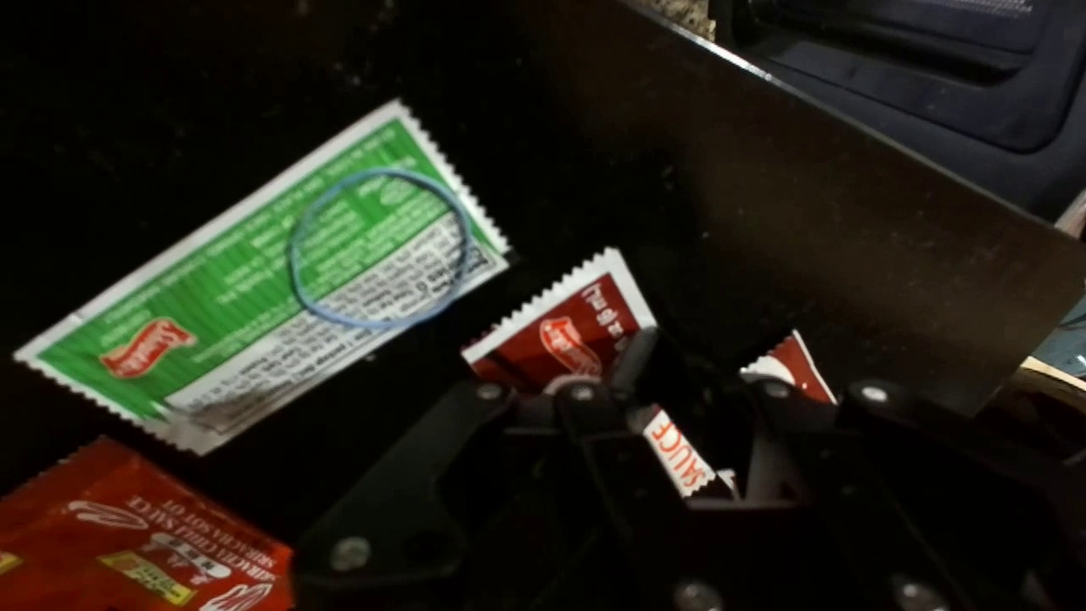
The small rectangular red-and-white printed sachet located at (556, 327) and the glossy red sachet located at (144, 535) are 11.6 cm apart.
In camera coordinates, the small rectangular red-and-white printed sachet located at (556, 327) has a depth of 15.3 cm.
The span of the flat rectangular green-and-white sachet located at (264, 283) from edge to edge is 4.4 cm.
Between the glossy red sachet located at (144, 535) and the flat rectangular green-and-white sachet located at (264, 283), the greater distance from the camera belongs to the glossy red sachet.
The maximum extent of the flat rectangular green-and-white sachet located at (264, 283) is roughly 9.5 cm.
